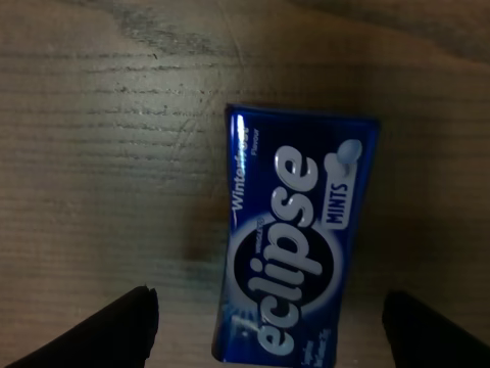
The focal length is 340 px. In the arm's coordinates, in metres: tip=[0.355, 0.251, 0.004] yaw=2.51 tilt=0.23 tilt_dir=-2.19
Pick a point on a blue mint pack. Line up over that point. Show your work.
Blue mint pack: pixel (297, 250)
Going straight down, the gripper lands at: (275, 289)
Offset right in the picture: about 0.005 m
Offset up in the picture: about 0.017 m
Picture right, in the arm's axes = (cos(yaw), sin(yaw)) = (cos(2.51), sin(2.51)) = (-0.807, 0.590)
Picture up, in the arm's axes = (-sin(yaw), cos(yaw)) = (-0.590, -0.807)
Move = offset right * picture right + offset up * picture up = 0.005 * (-0.807, 0.590) + 0.017 * (-0.590, -0.807) = (-0.014, -0.011) m
Goal = tip + move = (0.355, 0.251) + (-0.014, -0.011) = (0.341, 0.240) m
Length of the move = sqrt((-0.014)^2 + (-0.011)^2) = 0.018 m
Lined up to begin with (within 0.02 m)? 0.018 < 0.02, so yes
